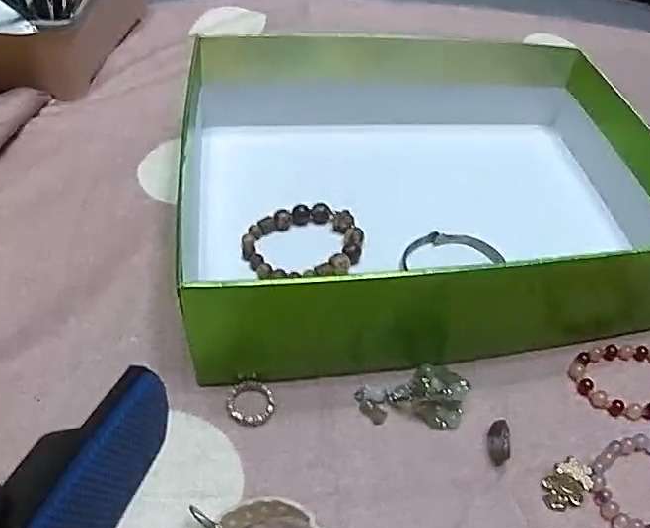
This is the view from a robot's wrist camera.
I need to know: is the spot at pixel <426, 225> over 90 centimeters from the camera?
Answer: Nope
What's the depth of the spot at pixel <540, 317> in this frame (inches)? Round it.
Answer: 11 inches
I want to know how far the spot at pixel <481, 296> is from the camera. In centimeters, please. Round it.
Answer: 26 centimeters
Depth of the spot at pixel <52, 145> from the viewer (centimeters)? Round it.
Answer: 39 centimeters
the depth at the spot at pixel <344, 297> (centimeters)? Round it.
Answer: 24 centimeters
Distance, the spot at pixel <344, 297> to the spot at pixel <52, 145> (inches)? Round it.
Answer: 10 inches
